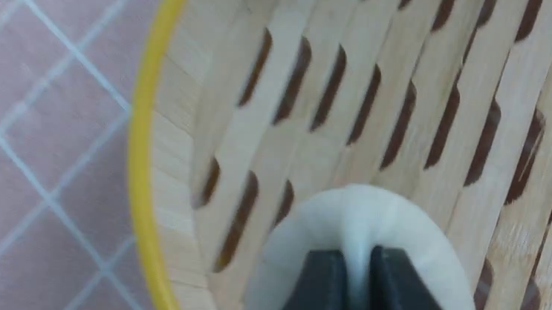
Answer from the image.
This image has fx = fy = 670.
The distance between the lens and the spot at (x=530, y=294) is 211 mm.
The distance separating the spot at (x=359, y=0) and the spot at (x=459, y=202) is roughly 82 mm.
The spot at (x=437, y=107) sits 231 mm from the camera.
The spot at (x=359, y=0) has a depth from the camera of 243 mm.
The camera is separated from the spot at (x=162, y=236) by 209 mm.
